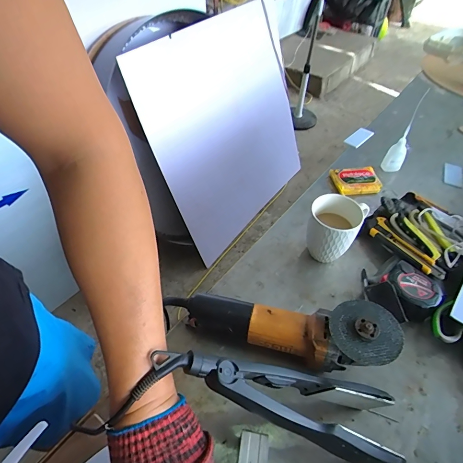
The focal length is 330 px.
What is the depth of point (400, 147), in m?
0.71
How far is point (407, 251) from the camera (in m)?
0.58
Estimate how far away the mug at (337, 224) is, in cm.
57.4
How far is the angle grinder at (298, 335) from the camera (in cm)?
46.2
